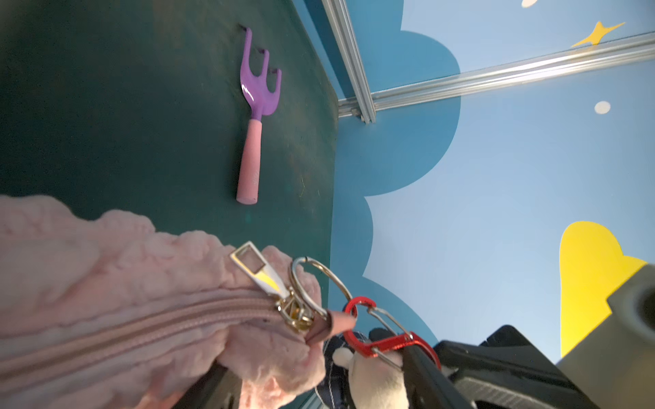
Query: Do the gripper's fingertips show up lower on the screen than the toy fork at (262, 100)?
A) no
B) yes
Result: B
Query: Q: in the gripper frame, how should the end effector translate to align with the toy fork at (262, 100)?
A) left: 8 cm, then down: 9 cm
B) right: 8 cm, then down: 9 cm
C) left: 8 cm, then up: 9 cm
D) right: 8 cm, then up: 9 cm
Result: C
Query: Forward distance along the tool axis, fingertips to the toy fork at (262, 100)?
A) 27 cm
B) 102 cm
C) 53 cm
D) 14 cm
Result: A
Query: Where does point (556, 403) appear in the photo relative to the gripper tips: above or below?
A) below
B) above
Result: A
